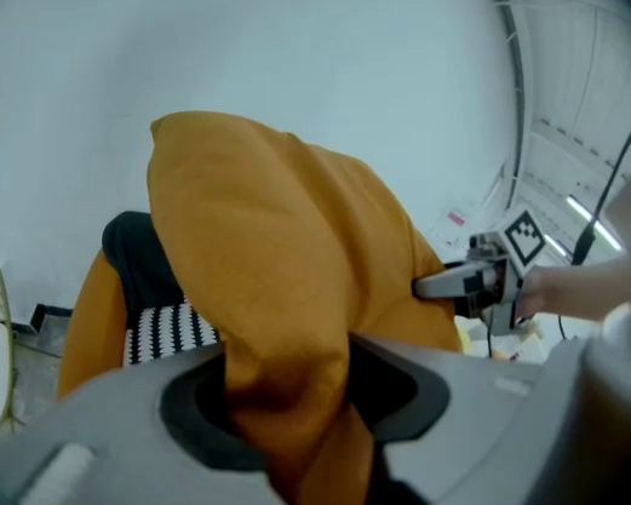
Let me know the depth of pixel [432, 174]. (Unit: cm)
Approx. 109.6 centimeters.
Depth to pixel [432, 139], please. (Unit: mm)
Approx. 875 millimeters.
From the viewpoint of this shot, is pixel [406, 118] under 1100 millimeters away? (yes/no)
Yes.
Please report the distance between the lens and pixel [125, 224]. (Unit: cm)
Approx. 39.8 centimeters.
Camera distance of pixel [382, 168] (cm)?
Approx. 86.3 centimeters.
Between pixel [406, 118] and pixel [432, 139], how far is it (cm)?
Approx. 30.7 centimeters.
